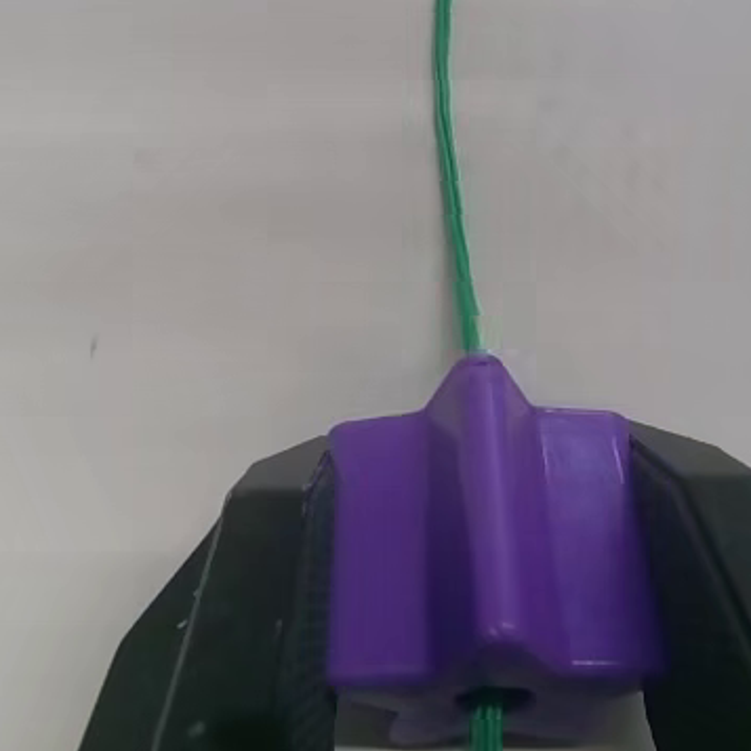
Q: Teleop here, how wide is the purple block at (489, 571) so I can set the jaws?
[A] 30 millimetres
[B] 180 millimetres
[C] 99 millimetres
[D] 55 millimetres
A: [A] 30 millimetres
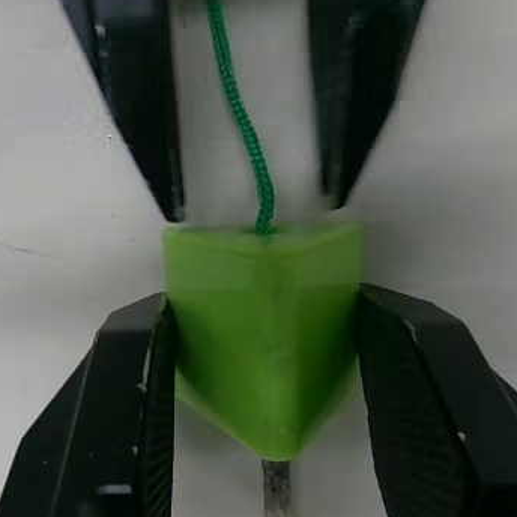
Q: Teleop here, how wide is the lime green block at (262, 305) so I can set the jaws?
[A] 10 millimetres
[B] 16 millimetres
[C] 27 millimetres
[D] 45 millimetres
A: [C] 27 millimetres
